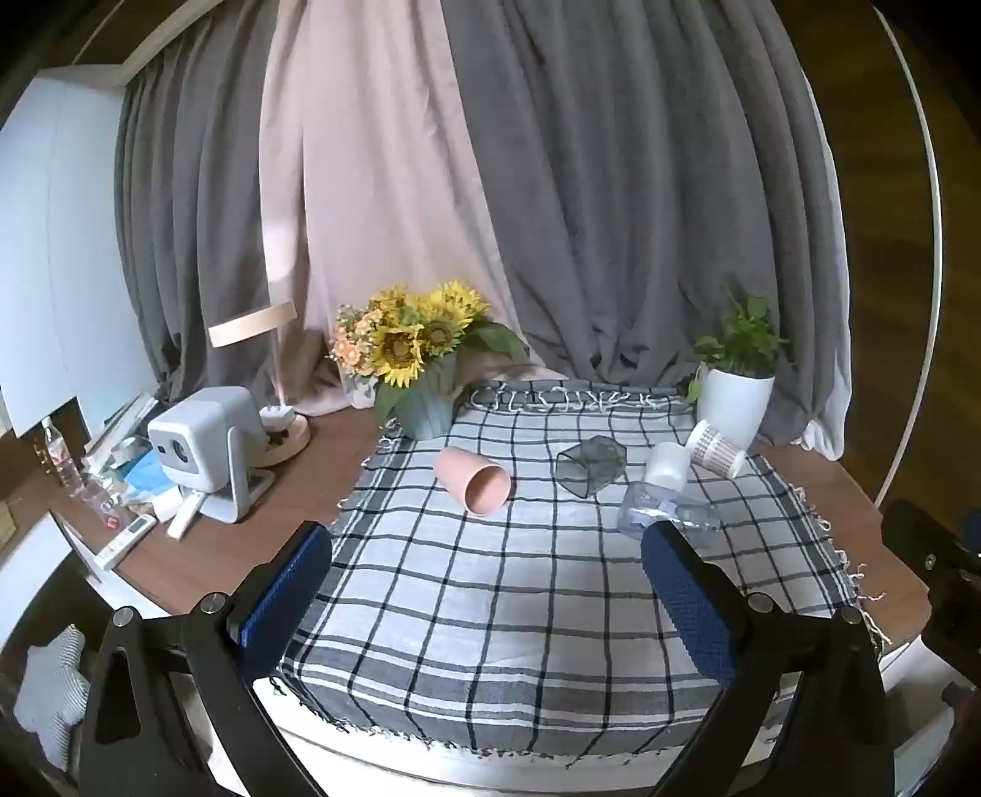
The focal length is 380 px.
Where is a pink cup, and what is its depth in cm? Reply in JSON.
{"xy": [461, 474], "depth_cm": 48.2}
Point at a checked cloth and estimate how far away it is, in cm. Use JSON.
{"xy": [515, 629], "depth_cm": 33.6}
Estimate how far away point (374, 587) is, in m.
0.391
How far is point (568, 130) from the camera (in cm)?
49.5
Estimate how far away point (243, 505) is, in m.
0.486
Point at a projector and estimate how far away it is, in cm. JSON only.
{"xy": [206, 441], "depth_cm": 42.4}
